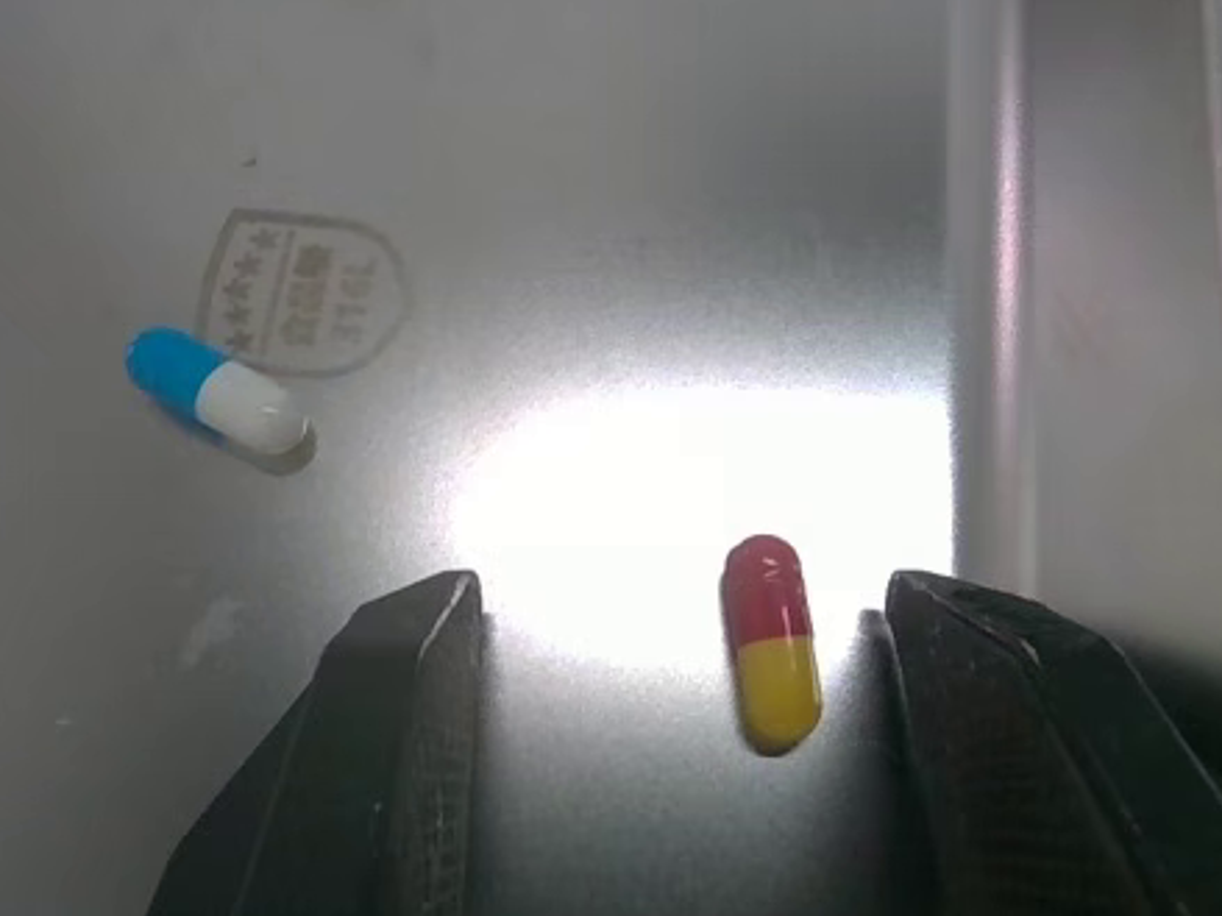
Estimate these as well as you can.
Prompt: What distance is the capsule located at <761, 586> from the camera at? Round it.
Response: It's roughly 11 cm from the lens.

